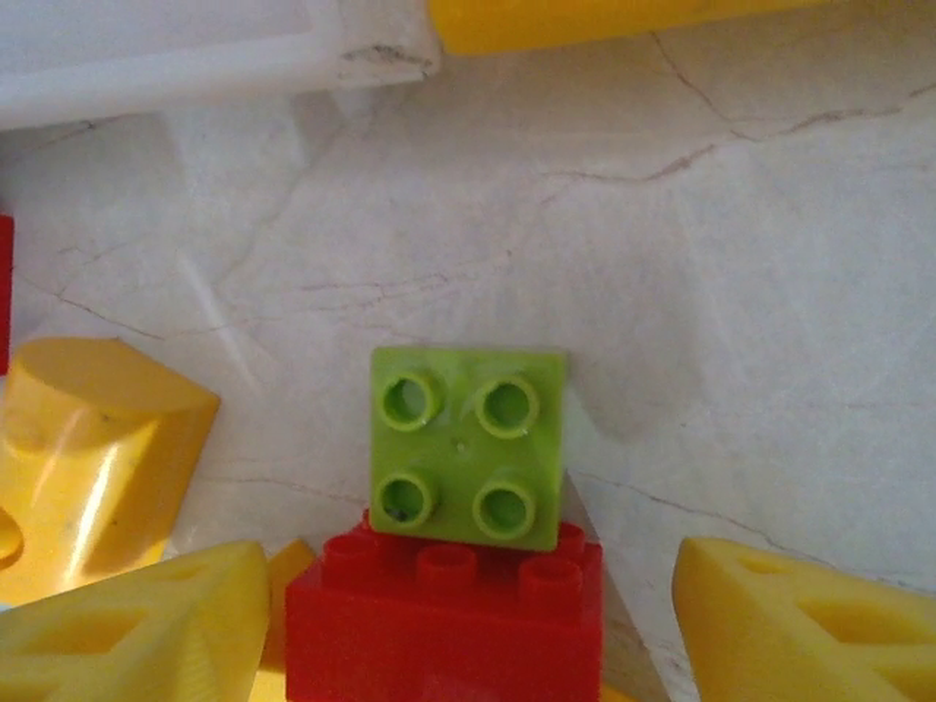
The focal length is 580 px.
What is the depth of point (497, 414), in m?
0.089
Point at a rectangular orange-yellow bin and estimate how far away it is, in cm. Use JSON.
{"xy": [473, 25], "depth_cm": 7.3}
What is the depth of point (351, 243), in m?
0.115
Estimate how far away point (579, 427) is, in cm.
10.7
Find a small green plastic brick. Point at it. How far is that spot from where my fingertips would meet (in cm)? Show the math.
Where the fingertips would meet: at (470, 569), depth ≈ 9.3 cm
Small green plastic brick: at (465, 420), depth ≈ 9.0 cm
Ahead = object depth - fingertip depth = 9.0 - 9.3 = -0.3 cm
Right of the fingertips ≈ -0.1 cm
Down from the fingertips ≈ -2.5 cm
Total distance = sqrt(ahead^2 + right^2 + down^2) = sqrt((-0.3)^2 + (-0.1)^2 + (-2.5)^2) = 2.5 cm
